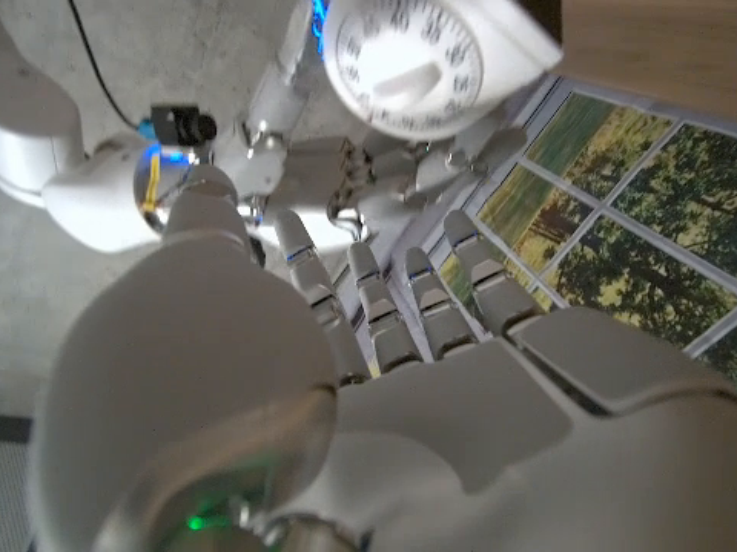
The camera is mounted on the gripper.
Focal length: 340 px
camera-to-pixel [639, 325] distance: 16.4 in
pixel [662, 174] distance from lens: 17.4 in
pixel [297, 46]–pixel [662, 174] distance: 19.9 in
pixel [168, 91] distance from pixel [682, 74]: 33.6 in
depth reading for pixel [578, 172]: 21.2 in
